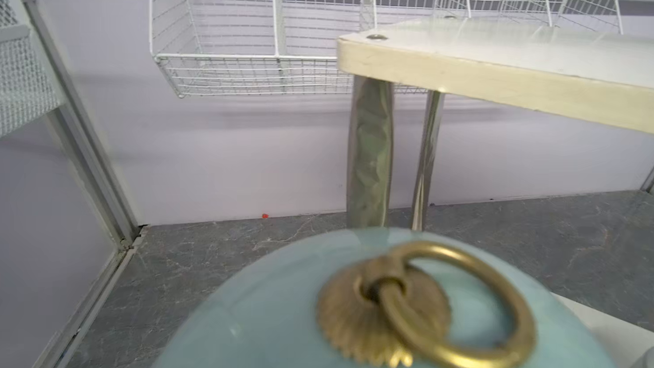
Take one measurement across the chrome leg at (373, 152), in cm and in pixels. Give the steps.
Actual size ≈ 3.0 cm
Edge pixels: (347, 151), (392, 153)
Size in pixels = √((392 - 347)² + (153 - 151)²) = 45 px
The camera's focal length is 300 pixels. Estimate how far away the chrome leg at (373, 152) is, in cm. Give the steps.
Depth = focal length · actual size / size in pixels = 300 · 3.0 / 45 = 20.0 cm
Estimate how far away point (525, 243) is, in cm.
56.2
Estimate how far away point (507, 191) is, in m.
0.685
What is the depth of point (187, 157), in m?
0.518
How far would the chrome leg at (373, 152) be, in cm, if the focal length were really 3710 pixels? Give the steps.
Depth = focal length · actual size / size in pixels = 3710 · 3.0 / 45 = 247.3 cm
